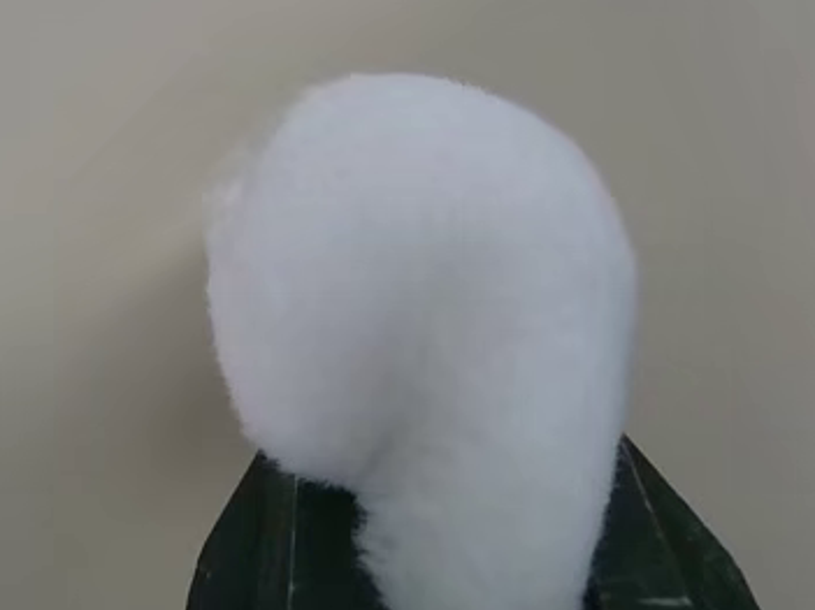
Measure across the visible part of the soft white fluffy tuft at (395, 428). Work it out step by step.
Real size ≈ 2.8 cm
Opposite edges: (237, 412), (614, 451)
Size in the image = √((614 − 237)² + (451 − 412)²) = 379 px
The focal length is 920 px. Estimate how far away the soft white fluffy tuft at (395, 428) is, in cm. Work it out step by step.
Distance from the camera = focal length × real size / size in the image = 920 × 2.8 / 379 = 6.8 cm
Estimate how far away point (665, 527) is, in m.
0.067
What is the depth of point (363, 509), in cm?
6.6
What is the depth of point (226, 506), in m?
0.075
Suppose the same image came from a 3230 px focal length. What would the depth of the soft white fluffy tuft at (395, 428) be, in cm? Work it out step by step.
Distance from the camera = focal length × real size / size in the image = 3230 × 2.8 / 379 = 23.9 cm
